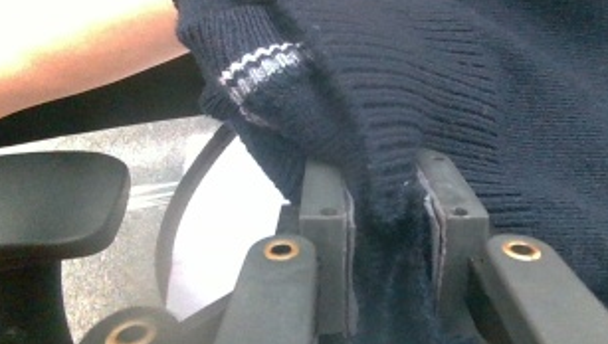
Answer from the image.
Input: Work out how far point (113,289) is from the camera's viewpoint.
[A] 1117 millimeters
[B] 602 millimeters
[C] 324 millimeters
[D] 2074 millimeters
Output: A
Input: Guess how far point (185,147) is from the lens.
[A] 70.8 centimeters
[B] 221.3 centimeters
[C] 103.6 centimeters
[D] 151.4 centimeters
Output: D
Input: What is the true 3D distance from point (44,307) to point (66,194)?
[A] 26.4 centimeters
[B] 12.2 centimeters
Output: B
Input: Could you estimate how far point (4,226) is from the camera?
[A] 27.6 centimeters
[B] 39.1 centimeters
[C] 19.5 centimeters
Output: A
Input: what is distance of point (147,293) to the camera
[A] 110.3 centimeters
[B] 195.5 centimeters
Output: A
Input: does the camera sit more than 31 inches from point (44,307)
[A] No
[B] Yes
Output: A
